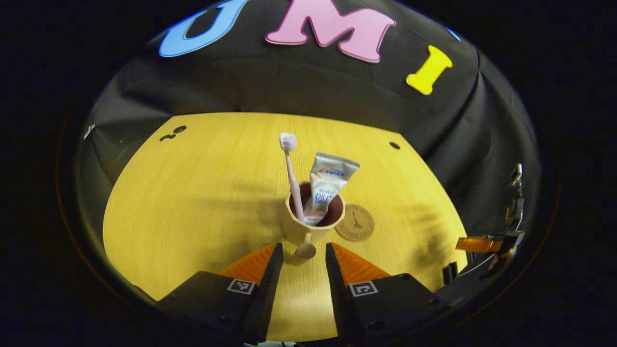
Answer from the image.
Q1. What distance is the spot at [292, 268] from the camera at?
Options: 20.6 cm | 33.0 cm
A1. 20.6 cm

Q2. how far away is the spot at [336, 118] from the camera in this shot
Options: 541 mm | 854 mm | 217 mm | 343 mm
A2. 541 mm

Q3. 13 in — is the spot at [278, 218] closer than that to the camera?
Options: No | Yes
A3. Yes

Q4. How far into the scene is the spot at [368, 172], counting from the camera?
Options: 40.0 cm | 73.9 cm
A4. 40.0 cm

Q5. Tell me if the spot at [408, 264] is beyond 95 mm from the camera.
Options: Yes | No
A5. Yes

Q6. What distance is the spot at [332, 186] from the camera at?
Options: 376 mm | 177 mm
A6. 177 mm

